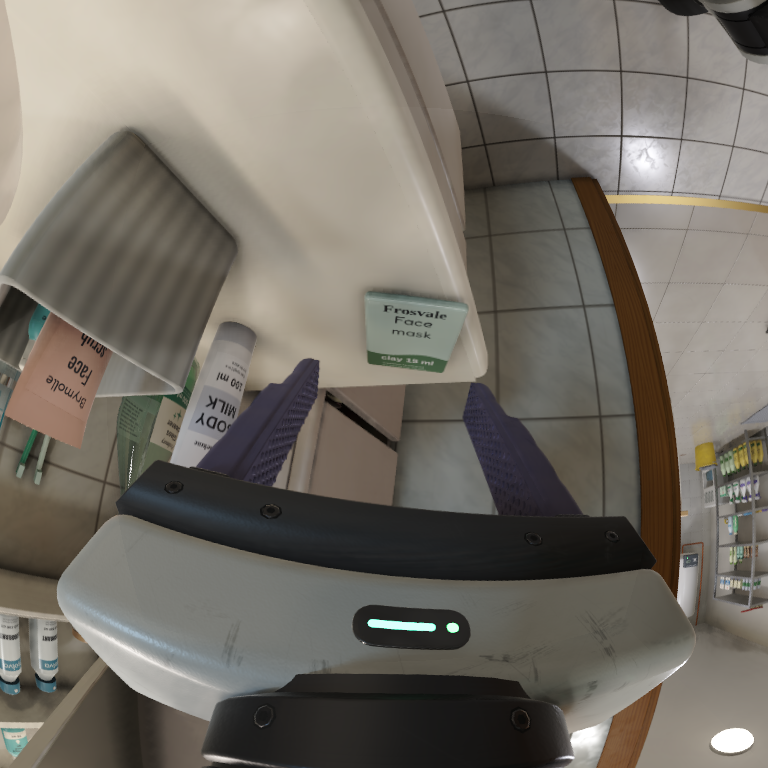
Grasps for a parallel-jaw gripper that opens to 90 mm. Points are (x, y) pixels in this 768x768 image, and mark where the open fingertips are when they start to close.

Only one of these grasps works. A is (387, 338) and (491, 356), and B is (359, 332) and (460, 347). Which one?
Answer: B

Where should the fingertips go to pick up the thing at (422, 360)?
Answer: [[353, 328], [467, 341]]

